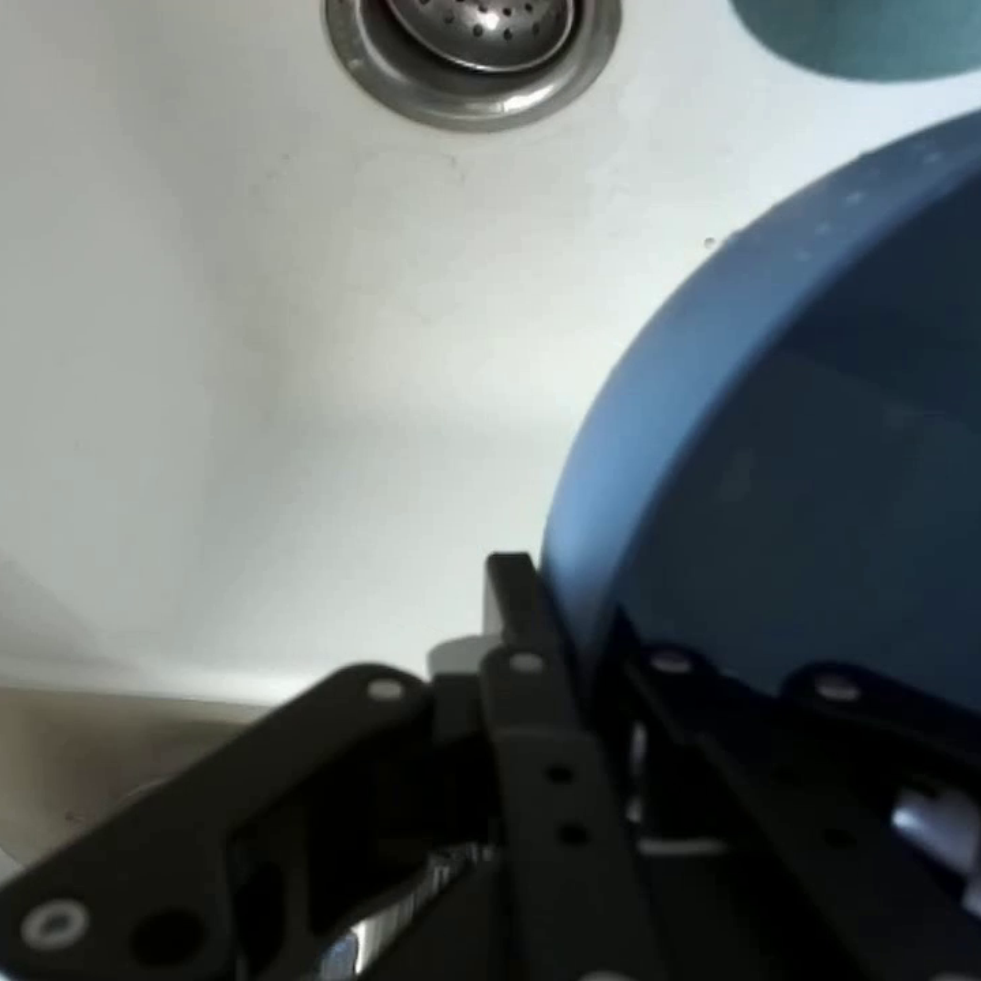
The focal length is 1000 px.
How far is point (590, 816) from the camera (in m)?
0.09
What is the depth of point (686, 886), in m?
0.09
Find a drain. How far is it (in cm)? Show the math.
Location: (474, 66)
Opposite edges: (344, 66), (602, 66)
Size in the image = 602 − 344 = 258 px
Physical size ≈ 11.1 cm
Depth = focal length × physical size / size in the image = 1000 × 11.1 / 258 = 43.0 cm
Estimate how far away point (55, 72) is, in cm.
40.4
